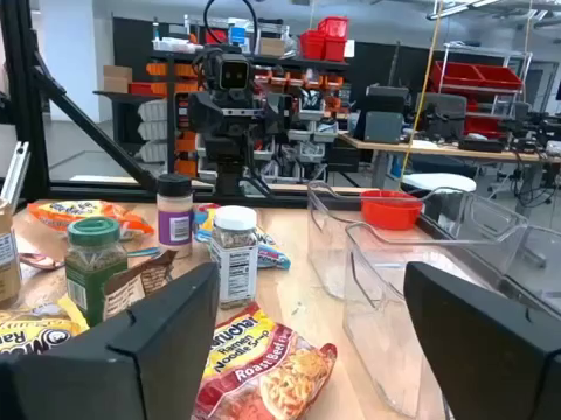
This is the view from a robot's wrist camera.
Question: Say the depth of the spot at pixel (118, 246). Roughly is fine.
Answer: The spot at pixel (118, 246) sits about 14 inches away.

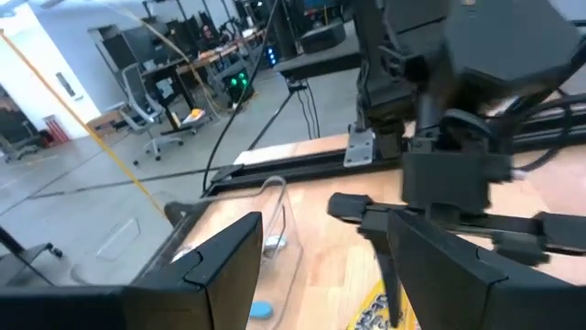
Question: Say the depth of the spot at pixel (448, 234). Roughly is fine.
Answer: The spot at pixel (448, 234) sits about 3 inches away.

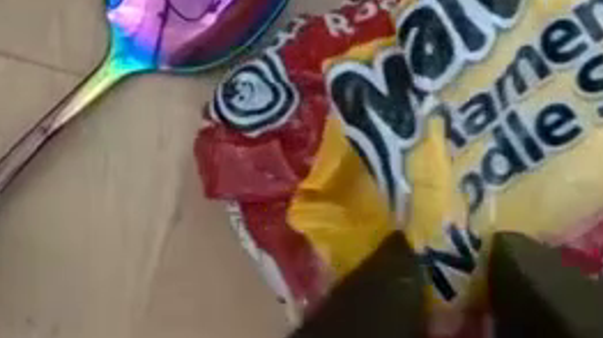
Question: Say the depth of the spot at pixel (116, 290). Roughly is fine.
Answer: The spot at pixel (116, 290) sits about 5 inches away.

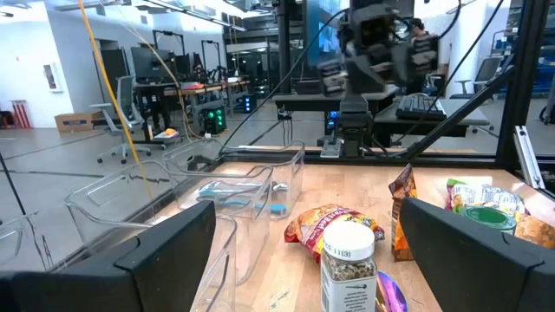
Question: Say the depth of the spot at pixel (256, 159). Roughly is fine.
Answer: The spot at pixel (256, 159) sits about 32 inches away.

